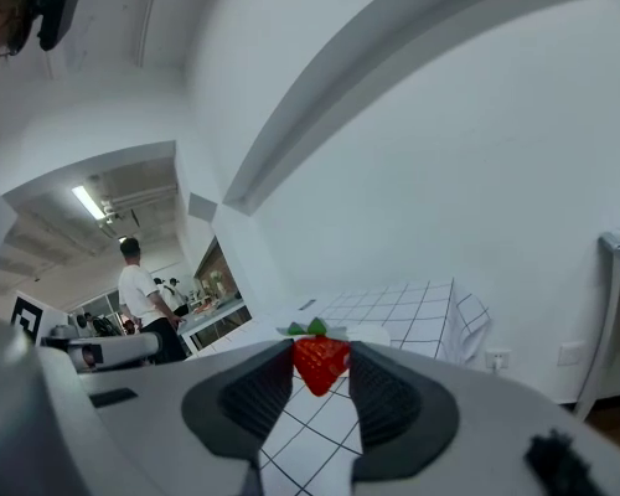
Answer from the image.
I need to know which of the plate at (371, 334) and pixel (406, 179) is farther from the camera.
My answer is pixel (406, 179).
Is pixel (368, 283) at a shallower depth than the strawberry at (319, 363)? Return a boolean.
False
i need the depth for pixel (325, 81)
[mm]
It's roughly 491 mm from the lens.
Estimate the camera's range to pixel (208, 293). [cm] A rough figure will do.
Roughly 375 cm from the viewpoint.
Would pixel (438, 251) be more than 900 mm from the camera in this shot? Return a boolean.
False
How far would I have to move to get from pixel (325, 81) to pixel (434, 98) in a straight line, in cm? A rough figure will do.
~35 cm
